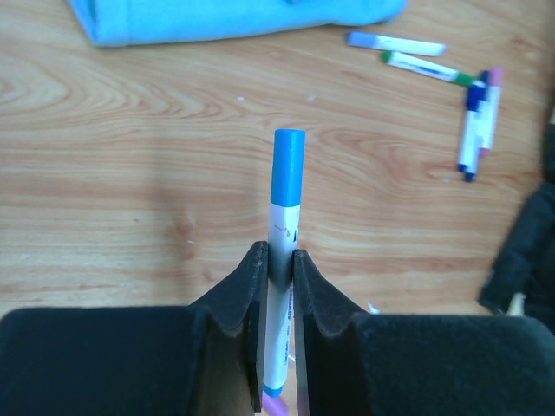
**Question:** The spot at pixel column 368, row 246 vs the spot at pixel column 341, row 297: is the first one nearer the camera? Answer yes or no.
**Answer:** No

**Question:** From the camera's point of view, which is nearer: the spot at pixel column 469, row 16 or the spot at pixel column 133, row 43?
**Answer:** The spot at pixel column 133, row 43

**Question:** Given the spot at pixel column 76, row 255 and the spot at pixel column 450, row 123, return the one closer to the camera.
**Answer:** The spot at pixel column 76, row 255

**Question:** Taking depth into account, what's the distance between the spot at pixel column 133, row 43 and the spot at pixel column 450, row 123? Roughly is fine.
**Answer:** 0.31 m

**Question:** What's the depth to the spot at pixel column 175, row 16? Roughly is fine.
**Answer:** 0.23 m

